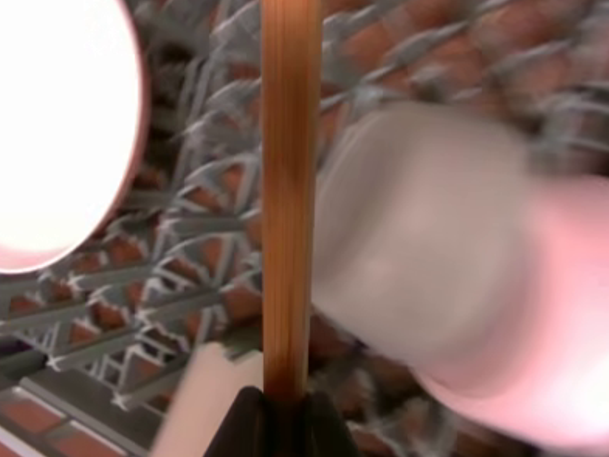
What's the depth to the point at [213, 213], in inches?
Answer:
13.4 in
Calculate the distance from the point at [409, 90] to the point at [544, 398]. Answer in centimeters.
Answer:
18.3 cm
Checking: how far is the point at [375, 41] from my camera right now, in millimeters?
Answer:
302 mm
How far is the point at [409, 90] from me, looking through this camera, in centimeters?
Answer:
29.8 cm
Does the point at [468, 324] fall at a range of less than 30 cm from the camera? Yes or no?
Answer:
yes
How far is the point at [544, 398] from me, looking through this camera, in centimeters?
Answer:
18.9 cm
